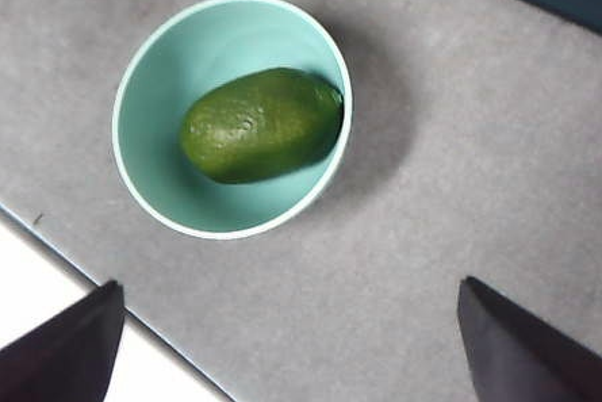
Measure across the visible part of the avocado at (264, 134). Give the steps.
True size ≈ 5.2 cm
Edges: (246, 76), (277, 176)
Size in the image = √((277 − 246)² + (176 − 76)²) = 105 px
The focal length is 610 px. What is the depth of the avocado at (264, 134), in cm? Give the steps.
Depth = focal length × true size ÷ size in the image = 610 × 5.2 ÷ 105 = 30.2 cm
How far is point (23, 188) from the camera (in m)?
0.374
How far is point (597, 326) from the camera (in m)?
0.275
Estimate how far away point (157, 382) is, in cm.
32.3
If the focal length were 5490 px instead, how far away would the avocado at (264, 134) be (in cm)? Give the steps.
Depth = focal length × true size ÷ size in the image = 5490 × 5.2 ÷ 105 = 271.9 cm
